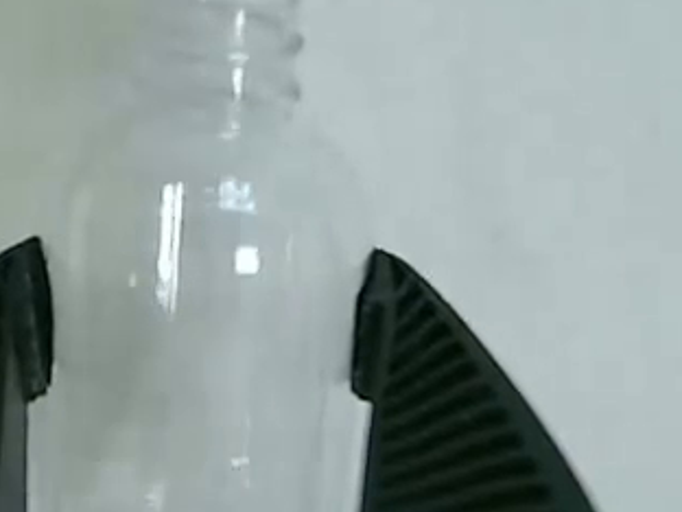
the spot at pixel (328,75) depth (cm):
15.5
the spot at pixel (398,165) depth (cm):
16.5
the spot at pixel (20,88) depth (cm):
15.0
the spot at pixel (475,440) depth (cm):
10.4
